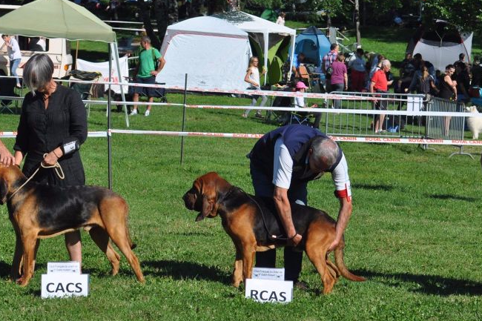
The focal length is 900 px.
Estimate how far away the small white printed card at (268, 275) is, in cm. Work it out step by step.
Edge pixels: (252, 273), (284, 274)
Real span ≈ 23.8 cm
Apparent span = √((284 - 252)² + (274 - 273)²) = 32 px
Distance from the camera = focal length × real span / apparent span = 900 × 23.8 / 32 = 669.4 cm
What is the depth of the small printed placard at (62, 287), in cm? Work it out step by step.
Edge pixels: (40, 286), (89, 285)
Real span ≈ 35.1 cm
Apparent span = √((89 - 40)² + (286 - 285)²) = 49 px
Distance from the camera = focal length × real span / apparent span = 900 × 35.1 / 49 = 644.7 cm
